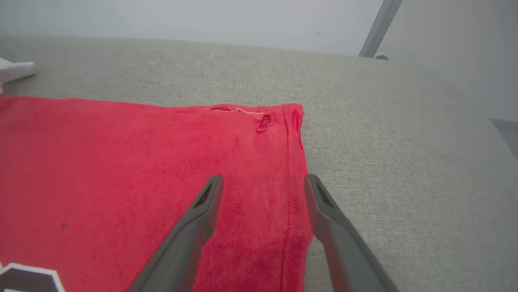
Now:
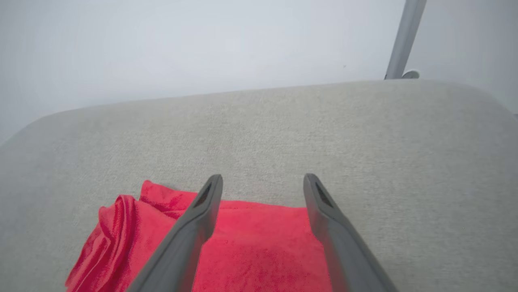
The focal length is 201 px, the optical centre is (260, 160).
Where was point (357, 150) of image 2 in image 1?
[341, 145]
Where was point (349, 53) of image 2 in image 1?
[324, 19]
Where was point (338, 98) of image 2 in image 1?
[314, 70]
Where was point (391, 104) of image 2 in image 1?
[377, 88]
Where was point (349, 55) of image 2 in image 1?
[324, 22]
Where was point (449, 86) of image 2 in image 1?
[434, 76]
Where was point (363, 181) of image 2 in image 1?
[349, 193]
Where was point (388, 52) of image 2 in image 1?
[365, 27]
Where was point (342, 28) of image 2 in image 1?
out of view
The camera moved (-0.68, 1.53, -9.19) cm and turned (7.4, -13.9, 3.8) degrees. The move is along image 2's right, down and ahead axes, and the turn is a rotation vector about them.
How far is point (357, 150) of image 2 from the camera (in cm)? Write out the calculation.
In image 1: (341, 145)
Lens distortion: small
With the camera's turn undone = (341, 145) rotated by (-7.4, 13.9, -3.8) degrees = (404, 163)
Parallax in x = 404 - 357 = 47 px
Pixels from centre = 404 - 260 = 144 px
Depth = (focal length × move right - pixels from centre × move ahead) / parallax = (201 × (-0.68) - 144 × (-9.19)) / 47 = (-136.68 - (-1323.36)) / 47 = 1186.68 / 47 = 25.2 cm
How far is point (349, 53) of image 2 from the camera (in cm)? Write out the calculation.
In image 1: (324, 19)
Lens distortion: small
With the camera's turn undone = (324, 19) rotated by (-7.4, 13.9, -3.8) degrees = (366, 37)
Parallax in x = 366 - 349 = 17 px
Pixels from centre = 366 - 260 = 106 px
Depth = (focal length × move right - pixels from centre × move ahead) / parallax = (201 × (-0.68) - 106 × (-9.19)) / 17 = (-136.68 - (-974.14)) / 17 = 837.46 / 17 = 49.3 cm
